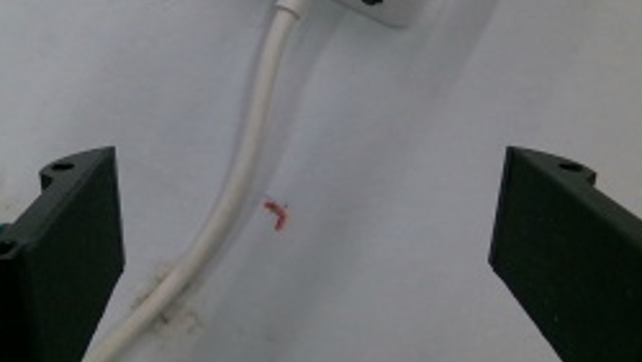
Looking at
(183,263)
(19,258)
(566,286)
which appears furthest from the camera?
(183,263)

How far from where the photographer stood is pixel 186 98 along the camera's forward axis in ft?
0.677

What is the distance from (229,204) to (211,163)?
0.058ft

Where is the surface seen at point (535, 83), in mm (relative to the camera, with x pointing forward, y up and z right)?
(217, 36, 79)

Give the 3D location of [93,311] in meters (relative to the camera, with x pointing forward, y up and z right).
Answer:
(0.092, -0.022, -0.039)

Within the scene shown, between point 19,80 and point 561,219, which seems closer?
point 561,219

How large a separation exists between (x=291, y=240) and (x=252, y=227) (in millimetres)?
15

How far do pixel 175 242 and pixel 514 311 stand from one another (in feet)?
0.412

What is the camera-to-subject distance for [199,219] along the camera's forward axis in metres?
0.203

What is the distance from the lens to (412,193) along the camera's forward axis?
21.0 cm

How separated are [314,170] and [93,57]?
0.311ft

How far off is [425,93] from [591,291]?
5.24 inches

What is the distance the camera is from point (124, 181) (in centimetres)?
20.2

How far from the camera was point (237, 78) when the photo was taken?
0.683ft

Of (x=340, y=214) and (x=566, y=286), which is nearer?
(x=566, y=286)

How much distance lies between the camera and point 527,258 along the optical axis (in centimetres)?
11.3

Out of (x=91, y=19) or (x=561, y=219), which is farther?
(x=91, y=19)

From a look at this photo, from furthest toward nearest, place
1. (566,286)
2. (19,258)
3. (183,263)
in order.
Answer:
(183,263) > (566,286) > (19,258)

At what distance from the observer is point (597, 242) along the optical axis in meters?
0.089

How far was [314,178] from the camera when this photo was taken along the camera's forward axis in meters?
0.208

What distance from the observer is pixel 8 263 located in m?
0.068

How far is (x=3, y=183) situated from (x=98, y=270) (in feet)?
0.424

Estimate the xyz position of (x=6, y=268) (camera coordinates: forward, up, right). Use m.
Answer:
(0.068, -0.011, -0.041)
